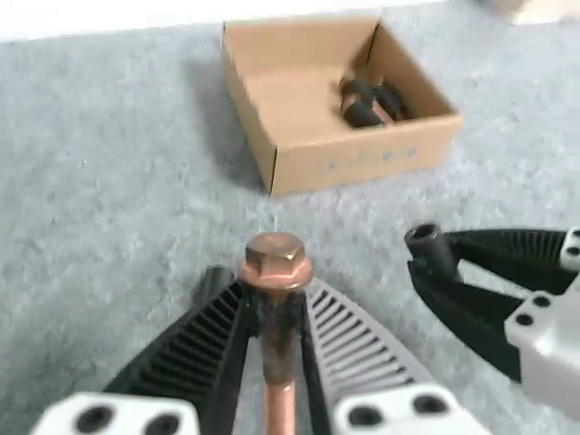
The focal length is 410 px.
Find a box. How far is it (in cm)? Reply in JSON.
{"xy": [285, 63], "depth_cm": 38.9}
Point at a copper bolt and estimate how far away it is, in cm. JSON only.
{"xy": [276, 266], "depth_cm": 11.3}
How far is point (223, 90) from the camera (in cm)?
37.6
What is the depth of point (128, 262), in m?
0.26
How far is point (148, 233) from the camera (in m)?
0.27
